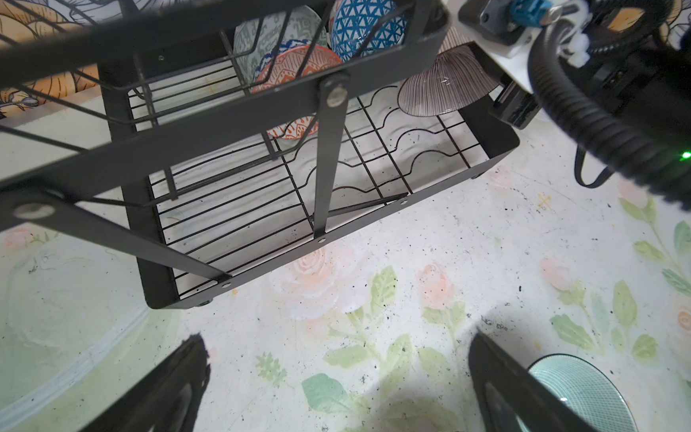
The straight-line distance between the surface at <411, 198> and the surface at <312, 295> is 14.9 centimetres.
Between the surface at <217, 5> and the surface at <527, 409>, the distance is 11.9 centimetres.
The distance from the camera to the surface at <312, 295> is 30.6 centimetres.
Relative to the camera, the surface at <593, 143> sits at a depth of 8.7 centimetres.
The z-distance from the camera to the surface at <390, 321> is 30.8 centimetres.
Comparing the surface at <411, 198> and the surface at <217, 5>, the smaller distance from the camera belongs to the surface at <217, 5>.
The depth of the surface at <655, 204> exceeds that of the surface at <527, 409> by 31.7 centimetres.
